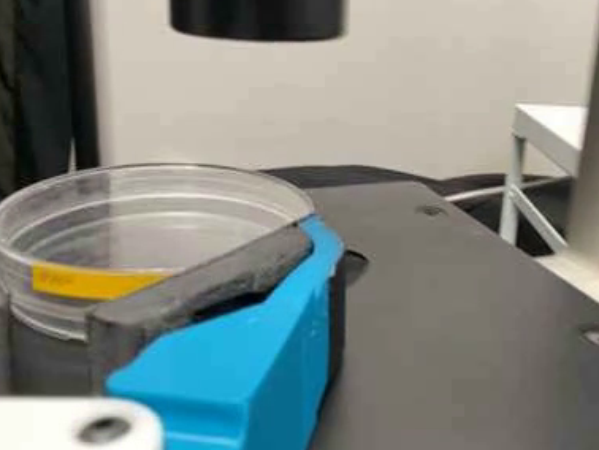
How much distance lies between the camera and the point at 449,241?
9.70 inches

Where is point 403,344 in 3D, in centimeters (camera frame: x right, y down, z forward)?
(2.7, 3.1, 18.7)

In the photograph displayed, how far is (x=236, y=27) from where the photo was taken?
166 mm

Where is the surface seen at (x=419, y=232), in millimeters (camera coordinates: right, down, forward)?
(43, 3, 253)

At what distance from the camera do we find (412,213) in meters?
0.270

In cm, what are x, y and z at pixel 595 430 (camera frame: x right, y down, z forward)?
(6.5, 4.5, 15.7)

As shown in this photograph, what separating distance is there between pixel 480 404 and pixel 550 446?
0.058 feet

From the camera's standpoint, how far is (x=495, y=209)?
52.0 cm

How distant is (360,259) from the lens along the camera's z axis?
0.766ft

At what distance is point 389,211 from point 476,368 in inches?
4.00

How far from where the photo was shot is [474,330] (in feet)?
0.638

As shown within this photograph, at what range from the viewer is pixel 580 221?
249 mm

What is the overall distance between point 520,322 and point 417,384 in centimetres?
4.5

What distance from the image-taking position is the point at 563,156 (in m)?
0.411

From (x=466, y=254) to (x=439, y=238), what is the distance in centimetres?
1.4

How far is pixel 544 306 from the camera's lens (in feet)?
0.682
